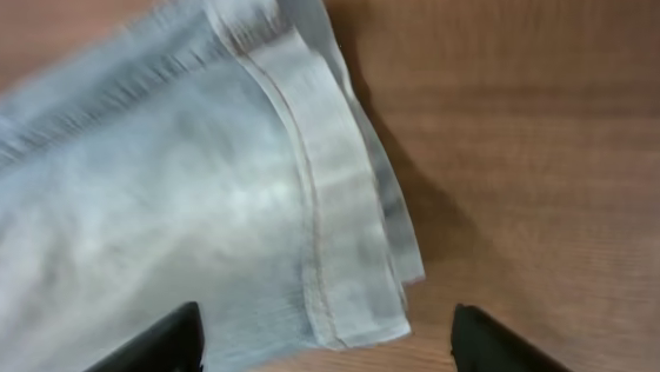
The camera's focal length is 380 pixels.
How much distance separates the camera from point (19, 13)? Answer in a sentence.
The range from the camera to point (19, 13) is 26.0 cm.

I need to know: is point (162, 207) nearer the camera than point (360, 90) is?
no

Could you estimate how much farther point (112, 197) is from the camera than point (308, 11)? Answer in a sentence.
How much farther point (112, 197) is than point (308, 11) from the camera: 4.6 cm.

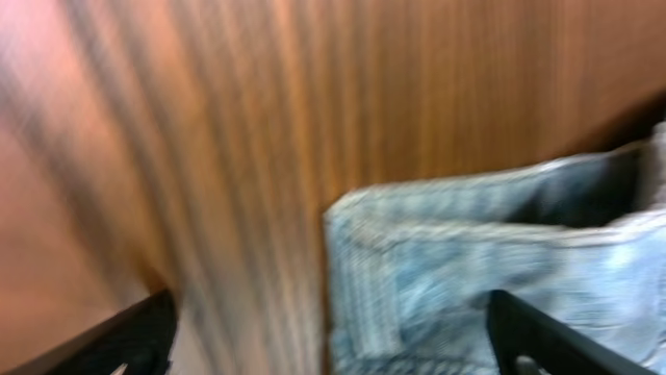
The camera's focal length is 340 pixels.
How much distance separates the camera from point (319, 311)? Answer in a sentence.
The range from the camera to point (319, 311) is 11.7 cm.

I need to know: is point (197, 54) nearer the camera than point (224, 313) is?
yes

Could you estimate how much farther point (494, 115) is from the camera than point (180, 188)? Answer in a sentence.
How much farther point (494, 115) is than point (180, 188) from the camera: 2.3 cm.

